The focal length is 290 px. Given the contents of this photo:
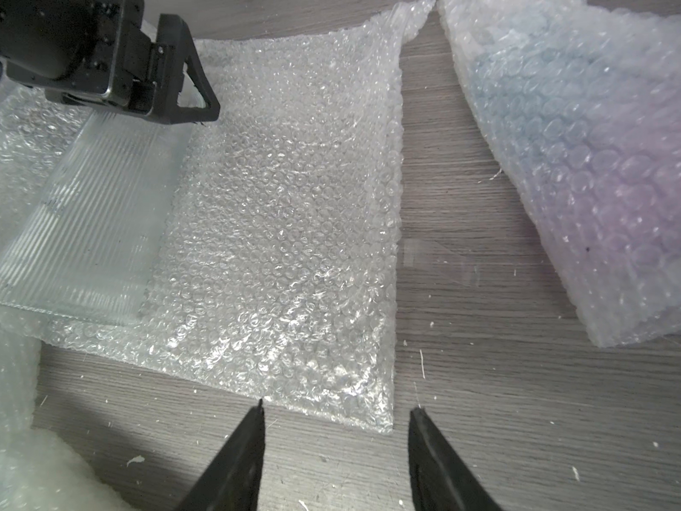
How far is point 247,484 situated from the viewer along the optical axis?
7.7 cm

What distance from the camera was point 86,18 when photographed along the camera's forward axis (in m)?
0.17

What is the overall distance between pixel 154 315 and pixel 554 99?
1.022 ft

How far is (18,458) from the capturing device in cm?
19.8

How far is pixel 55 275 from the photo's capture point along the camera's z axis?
19.6 centimetres

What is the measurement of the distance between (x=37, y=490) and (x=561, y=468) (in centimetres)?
32.0

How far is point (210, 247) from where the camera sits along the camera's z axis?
0.803ft

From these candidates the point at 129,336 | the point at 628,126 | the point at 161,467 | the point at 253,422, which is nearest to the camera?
the point at 253,422

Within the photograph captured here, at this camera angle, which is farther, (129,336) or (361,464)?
(129,336)

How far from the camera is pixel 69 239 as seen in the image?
0.20 metres

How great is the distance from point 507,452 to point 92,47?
0.33 meters

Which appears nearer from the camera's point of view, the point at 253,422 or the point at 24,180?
the point at 253,422

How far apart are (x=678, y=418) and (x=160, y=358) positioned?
33.4cm

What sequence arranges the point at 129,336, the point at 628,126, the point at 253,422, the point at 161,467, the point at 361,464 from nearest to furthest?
1. the point at 253,422
2. the point at 628,126
3. the point at 361,464
4. the point at 161,467
5. the point at 129,336

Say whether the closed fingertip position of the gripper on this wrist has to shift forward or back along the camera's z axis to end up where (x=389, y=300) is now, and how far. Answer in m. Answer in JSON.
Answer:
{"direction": "forward", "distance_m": 0.092}

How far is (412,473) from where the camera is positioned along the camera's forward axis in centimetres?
8.9

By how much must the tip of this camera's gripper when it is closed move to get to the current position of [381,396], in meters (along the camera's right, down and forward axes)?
(0.025, 0.032, 0.086)

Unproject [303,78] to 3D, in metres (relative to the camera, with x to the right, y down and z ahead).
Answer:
(-0.034, -0.152, 0.265)

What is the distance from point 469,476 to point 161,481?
24.2 centimetres

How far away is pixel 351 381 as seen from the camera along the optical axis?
0.19 metres

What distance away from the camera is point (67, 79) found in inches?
7.09

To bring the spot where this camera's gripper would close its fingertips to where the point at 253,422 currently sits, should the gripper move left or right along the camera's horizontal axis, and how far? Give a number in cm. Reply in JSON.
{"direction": "left", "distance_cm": 2.7}

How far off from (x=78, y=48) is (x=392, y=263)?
227 mm

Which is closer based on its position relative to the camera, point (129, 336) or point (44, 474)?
point (44, 474)

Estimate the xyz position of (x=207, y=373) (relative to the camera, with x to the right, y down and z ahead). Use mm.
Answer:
(-102, 85, 220)

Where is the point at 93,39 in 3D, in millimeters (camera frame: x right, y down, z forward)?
(-150, -123, 176)

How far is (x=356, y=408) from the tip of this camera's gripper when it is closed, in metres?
0.10
